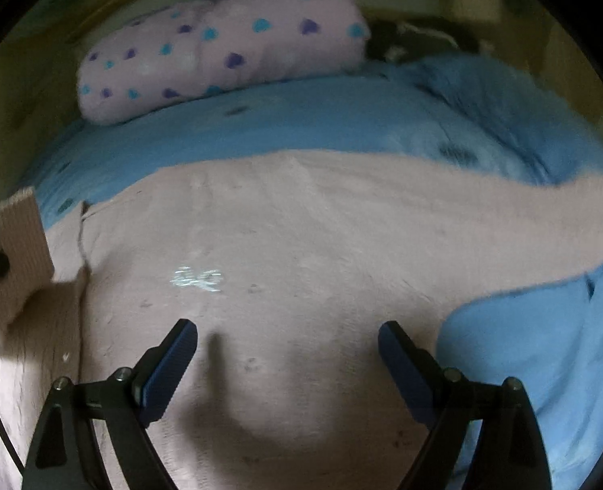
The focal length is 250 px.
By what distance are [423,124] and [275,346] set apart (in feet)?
1.08

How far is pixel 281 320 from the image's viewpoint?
12.2 centimetres

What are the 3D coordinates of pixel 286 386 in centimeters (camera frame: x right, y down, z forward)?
(-0.6, 6.5, 10.1)

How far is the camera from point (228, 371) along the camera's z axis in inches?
4.22

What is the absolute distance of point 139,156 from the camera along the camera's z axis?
326 mm

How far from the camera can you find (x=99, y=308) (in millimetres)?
134

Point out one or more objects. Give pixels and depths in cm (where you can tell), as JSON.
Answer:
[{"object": "held cuff", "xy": [13, 253]}, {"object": "cardigan", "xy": [297, 230], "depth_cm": 16.0}, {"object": "bow", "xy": [195, 280], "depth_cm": 14.3}]

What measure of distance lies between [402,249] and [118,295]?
7.72 inches

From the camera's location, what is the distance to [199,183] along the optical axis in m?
0.20

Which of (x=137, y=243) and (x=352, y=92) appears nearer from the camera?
(x=137, y=243)

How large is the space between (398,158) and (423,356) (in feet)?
0.58

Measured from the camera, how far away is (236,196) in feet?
0.62

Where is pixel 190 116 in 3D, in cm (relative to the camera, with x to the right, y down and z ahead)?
(-22.7, -27.0, 42.7)

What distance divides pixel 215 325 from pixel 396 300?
0.10 metres

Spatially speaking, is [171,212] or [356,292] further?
[171,212]

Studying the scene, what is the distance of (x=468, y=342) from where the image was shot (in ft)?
0.35

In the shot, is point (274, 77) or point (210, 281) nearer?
point (210, 281)

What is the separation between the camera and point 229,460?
0.08 metres
